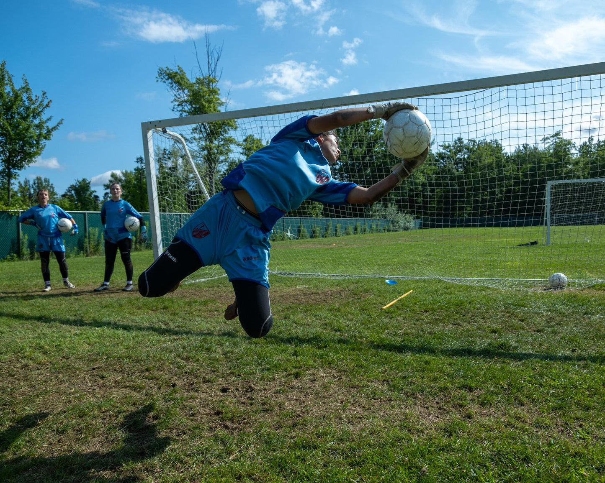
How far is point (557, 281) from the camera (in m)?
7.461
